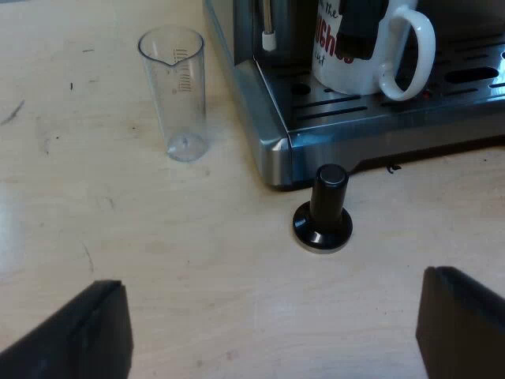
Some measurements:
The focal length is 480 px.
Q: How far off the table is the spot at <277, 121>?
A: 5.4 cm.
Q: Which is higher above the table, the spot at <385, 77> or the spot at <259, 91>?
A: The spot at <385, 77>.
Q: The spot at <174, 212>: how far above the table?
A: 0.0 cm.
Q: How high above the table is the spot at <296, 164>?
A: 3.4 cm.
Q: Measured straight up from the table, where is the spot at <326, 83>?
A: 6.1 cm.
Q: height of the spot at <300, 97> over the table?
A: 5.7 cm.
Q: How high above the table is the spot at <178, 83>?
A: 9.2 cm.
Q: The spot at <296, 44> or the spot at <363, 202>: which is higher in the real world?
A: The spot at <296, 44>.
